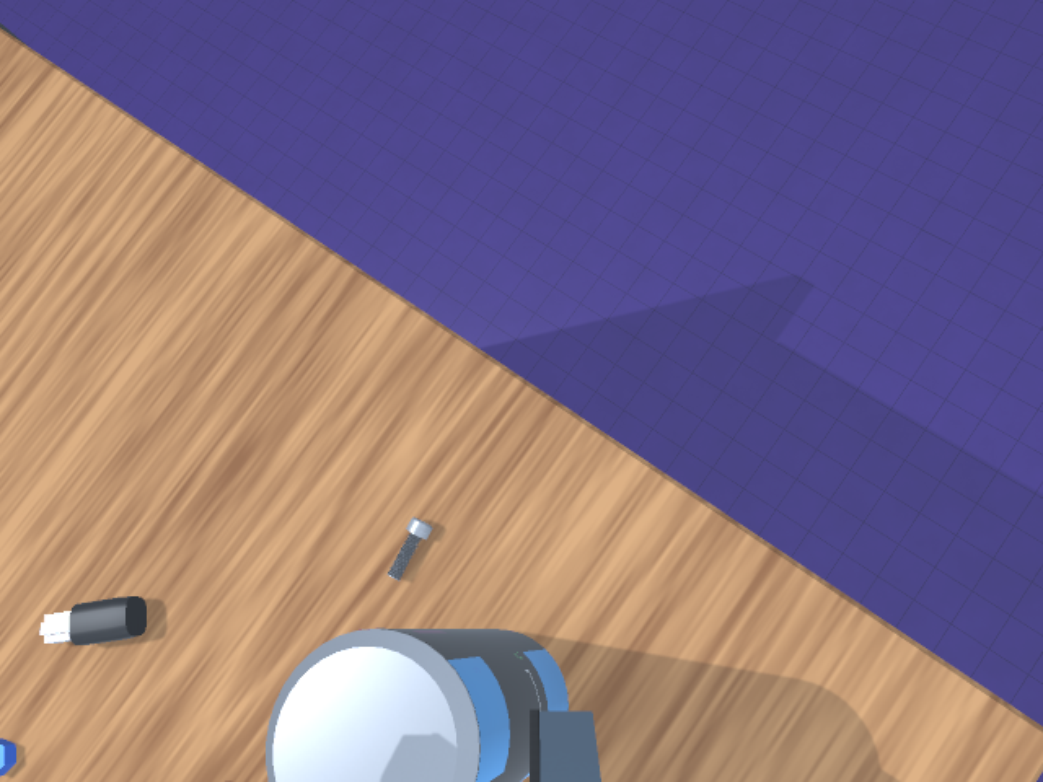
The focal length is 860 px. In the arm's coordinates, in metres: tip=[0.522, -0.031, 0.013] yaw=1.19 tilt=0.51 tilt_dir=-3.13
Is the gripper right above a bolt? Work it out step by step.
Bolt: pixel (409, 546)
Where the gripper would land: (378, 706)
Error right in the image ≈ -0.039 m (as if seen from straight overhead; perspective puts the point's pixel right of the landing spot)
Error up in the image ≈ 0.048 m
Image right, in the arm's axes = (cos(yaw), sin(yaw)) = (cos(1.19), sin(1.19)) = (0.372, 0.928)
Image up, in the arm's axes = (-sin(yaw), cos(yaw)) = (-0.928, 0.372)
Move = error right * image right + error up * image up = -0.039 * (0.372, 0.928) + 0.048 * (-0.928, 0.372) = (-0.059, -0.018) m
Goal = tip + move = (0.522, -0.031) + (-0.059, -0.018) = (0.463, -0.049) m
Length of the move = sqrt((-0.059)^2 + (-0.018)^2) = 0.062 m
Lined up (within 0.02 m)? 0.062 >= 0.02, so no
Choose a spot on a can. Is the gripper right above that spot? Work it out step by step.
Can: pixel (413, 707)
Where the gripper would land: (378, 706)
Error right in the image ≈ 0.009 m
Error up in the image ≈ -0.001 m
Image right, in the arm's axes = (cos(yaw), sin(yaw)) = (cos(1.19), sin(1.19)) = (0.372, 0.928)
Image up, in the arm's axes = (-sin(yaw), cos(yaw)) = (-0.928, 0.372)
Move = error right * image right + error up * image up = 0.009 * (0.372, 0.928) + (-0.001) * (-0.928, 0.372) = (0.004, 0.008) m
Goal = tip + move = (0.522, -0.031) + (0.004, 0.008) = (0.526, -0.023) m
Length of the move = sqrt(0.004^2 + 0.008^2) = 0.009 m
Lined up (within 0.02 m)? 0.009 < 0.02, so yes
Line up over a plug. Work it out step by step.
Plug: pixel (96, 621)
Where the gripper would land: (378, 706)
Error right in the image ≈ -0.170 m
Error up in the image ≈ 0.018 m
Image right, in the arm's axes = (cos(yaw), sin(yaw)) = (cos(1.19), sin(1.19)) = (0.372, 0.928)
Image up, in the arm's axes = (-sin(yaw), cos(yaw)) = (-0.928, 0.372)
Move = error right * image right + error up * image up = -0.170 * (0.372, 0.928) + 0.018 * (-0.928, 0.372) = (-0.080, -0.151) m
Goal = tip + move = (0.522, -0.031) + (-0.080, -0.151) = (0.442, -0.182) m
Length of the move = sqrt((-0.080)^2 + (-0.151)^2) = 0.171 m
Lined up before moving (within 0.02 m)? 0.171 >= 0.02, so no
